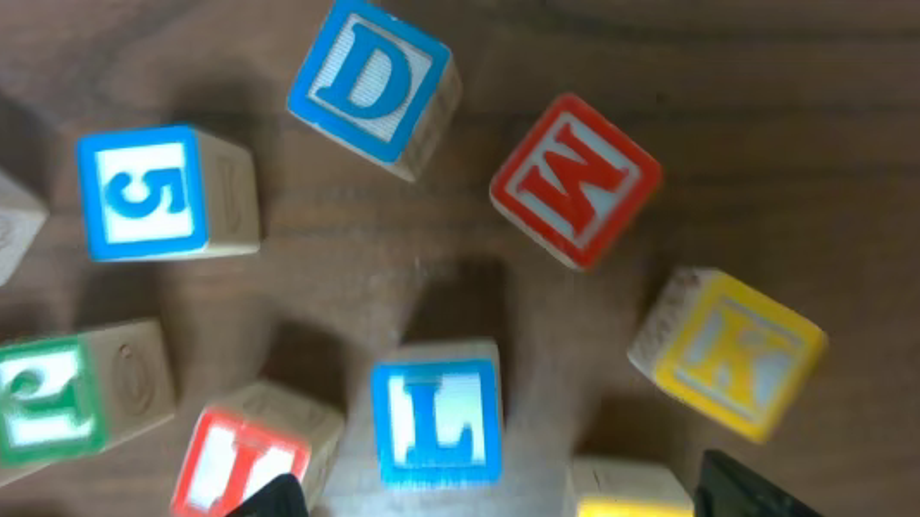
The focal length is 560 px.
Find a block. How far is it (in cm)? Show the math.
Pixel: (726, 347)
Opposite edges: (692, 407), (758, 294)
Size in pixels = √((758 − 692)² + (407 − 294)²) = 131 px
True size ≈ 3.1 cm
Depth = focal length × true size / size in pixels = 560 × 3.1 / 131 = 13.3 cm
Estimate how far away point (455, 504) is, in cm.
16.9
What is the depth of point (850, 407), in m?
0.162
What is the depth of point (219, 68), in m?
0.162
